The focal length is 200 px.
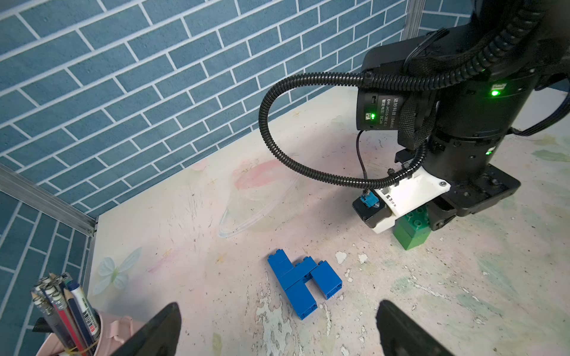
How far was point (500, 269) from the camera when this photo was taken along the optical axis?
11.20 inches

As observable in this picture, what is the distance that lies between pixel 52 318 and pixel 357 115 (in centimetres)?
38.9

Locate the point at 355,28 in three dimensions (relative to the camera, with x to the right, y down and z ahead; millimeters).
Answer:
(230, -451, 597)

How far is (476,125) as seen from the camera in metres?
0.163

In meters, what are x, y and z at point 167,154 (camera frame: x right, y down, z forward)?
(-0.318, -0.097, 0.575)

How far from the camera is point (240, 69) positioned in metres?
0.527

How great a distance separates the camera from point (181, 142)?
0.572 metres

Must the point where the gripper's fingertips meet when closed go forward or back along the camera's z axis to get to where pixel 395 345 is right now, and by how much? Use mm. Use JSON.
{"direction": "back", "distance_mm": 18}

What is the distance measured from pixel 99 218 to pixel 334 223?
62.7 centimetres

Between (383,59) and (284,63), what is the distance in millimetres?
471

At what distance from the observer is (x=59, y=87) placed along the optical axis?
402 mm

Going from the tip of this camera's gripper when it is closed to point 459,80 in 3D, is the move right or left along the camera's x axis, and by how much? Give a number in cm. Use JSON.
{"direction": "right", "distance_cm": 12.4}

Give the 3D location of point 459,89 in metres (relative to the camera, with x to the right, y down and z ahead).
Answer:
(0.142, -0.074, 0.157)

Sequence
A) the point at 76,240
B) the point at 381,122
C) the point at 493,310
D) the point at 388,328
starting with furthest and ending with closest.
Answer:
1. the point at 76,240
2. the point at 493,310
3. the point at 381,122
4. the point at 388,328

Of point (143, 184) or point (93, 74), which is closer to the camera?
point (93, 74)

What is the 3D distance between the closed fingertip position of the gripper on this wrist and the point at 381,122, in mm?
165

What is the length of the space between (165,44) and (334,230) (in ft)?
1.671

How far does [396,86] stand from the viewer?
157mm

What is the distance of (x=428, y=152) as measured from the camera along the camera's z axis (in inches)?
8.23

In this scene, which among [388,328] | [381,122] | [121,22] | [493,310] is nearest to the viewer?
[388,328]

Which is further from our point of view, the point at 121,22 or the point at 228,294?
the point at 121,22

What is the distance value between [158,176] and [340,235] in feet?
1.771

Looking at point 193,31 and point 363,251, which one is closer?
point 363,251

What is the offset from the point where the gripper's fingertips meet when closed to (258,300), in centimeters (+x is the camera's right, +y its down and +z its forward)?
(-3.3, 12.2, 23.9)

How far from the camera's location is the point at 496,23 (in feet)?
0.442

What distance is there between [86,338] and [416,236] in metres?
0.457

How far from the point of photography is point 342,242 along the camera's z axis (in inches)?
14.08
